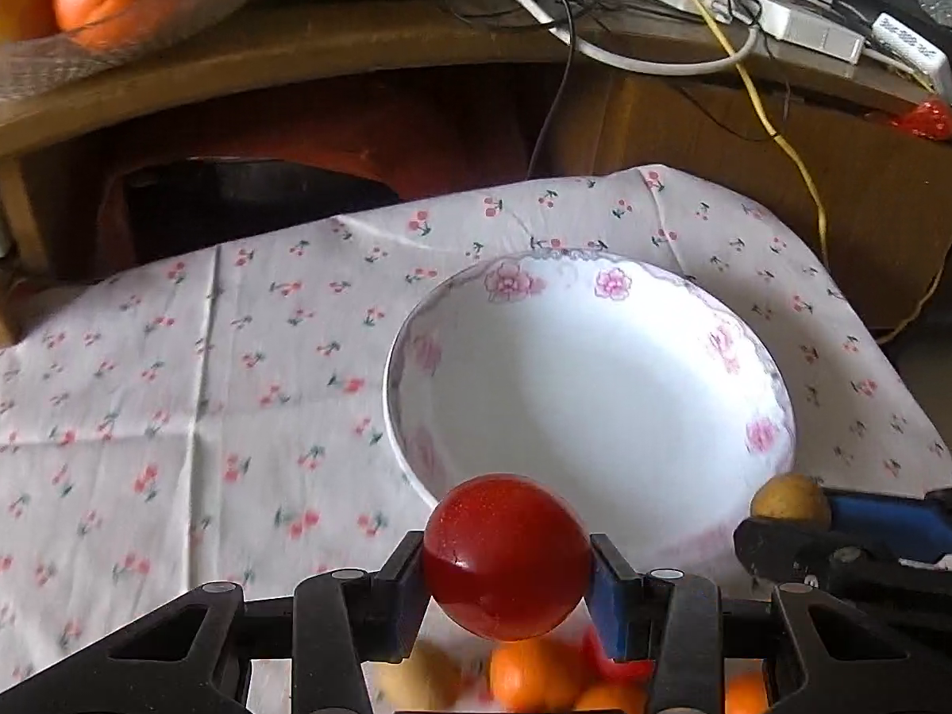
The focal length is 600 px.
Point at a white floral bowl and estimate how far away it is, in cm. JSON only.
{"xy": [590, 374], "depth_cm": 29.1}
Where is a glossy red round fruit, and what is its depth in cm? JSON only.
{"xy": [506, 549], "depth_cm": 12.5}
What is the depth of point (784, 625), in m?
0.081
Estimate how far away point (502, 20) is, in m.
0.289
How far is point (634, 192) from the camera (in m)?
0.364
